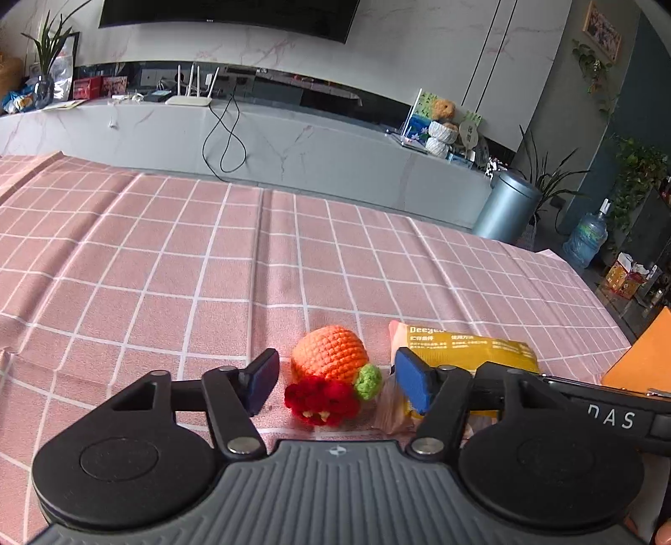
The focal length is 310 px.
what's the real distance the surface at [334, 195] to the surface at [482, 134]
Approximately 0.93 metres.
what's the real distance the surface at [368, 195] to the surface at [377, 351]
Approximately 1.27 metres.
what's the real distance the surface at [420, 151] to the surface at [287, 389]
Approximately 1.41 metres.
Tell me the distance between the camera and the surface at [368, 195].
Approximately 1.40 metres.
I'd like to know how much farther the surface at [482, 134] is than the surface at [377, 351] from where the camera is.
Approximately 1.26 metres.
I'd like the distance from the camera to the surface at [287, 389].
Approximately 0.14 metres.
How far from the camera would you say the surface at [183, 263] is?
Approximately 0.22 metres.
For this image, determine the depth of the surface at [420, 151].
Approximately 1.32 metres.
